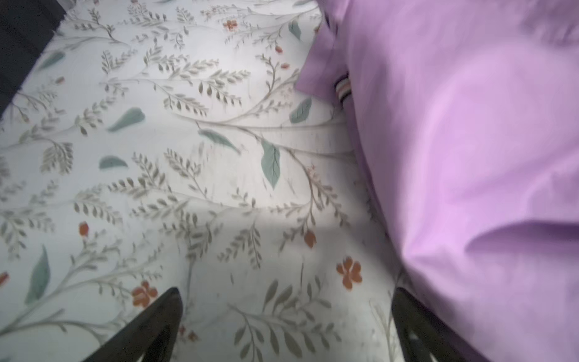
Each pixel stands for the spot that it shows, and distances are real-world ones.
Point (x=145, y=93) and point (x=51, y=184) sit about 97 mm from each other.
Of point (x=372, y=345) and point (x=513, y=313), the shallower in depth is point (x=513, y=313).
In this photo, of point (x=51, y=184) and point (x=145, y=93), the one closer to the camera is point (x=51, y=184).
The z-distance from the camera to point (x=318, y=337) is 119 mm.
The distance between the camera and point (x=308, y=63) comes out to 205 mm.
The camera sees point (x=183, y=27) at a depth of 226 mm.
